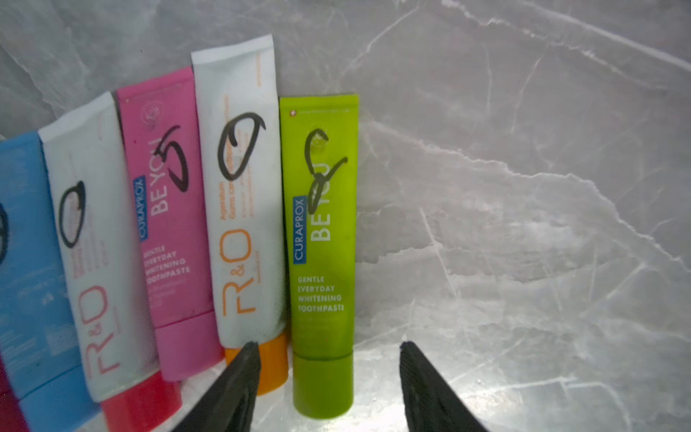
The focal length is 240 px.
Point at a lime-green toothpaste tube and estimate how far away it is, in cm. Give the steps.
Position in the image: (323, 243)
Opposite edges: (288, 258), (355, 256)
Size in the image = √((355 − 288)² + (258 − 256)²) = 67 px
Real size ≈ 3.1 cm
Distance = focal length × real size / size in the image = 240 × 3.1 / 67 = 11.1 cm
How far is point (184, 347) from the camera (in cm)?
10.5
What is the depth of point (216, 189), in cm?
11.5
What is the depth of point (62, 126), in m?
0.135
